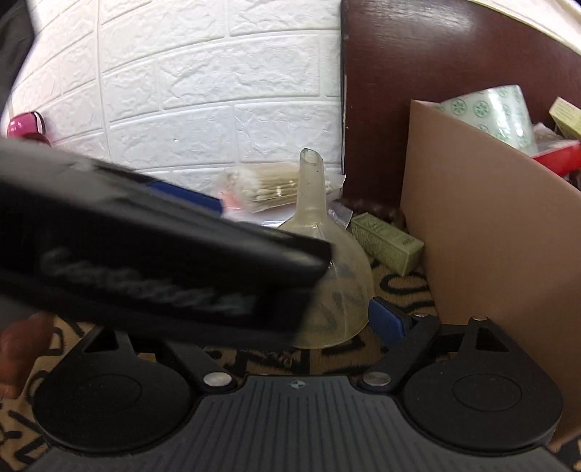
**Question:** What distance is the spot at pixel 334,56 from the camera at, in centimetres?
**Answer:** Measured from the camera, the spot at pixel 334,56 is 23.2 cm away.

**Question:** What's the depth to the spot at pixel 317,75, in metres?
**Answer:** The estimated depth of the spot at pixel 317,75 from the camera is 0.245 m.

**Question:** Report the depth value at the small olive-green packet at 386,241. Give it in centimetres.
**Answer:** The range from the camera to the small olive-green packet at 386,241 is 19.8 cm.

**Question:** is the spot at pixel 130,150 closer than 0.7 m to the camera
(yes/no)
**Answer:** Yes.

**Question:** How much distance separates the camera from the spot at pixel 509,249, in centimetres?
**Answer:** In this image, the depth of the spot at pixel 509,249 is roughly 8.4 cm.

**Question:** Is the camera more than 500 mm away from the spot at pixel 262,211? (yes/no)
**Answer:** No.

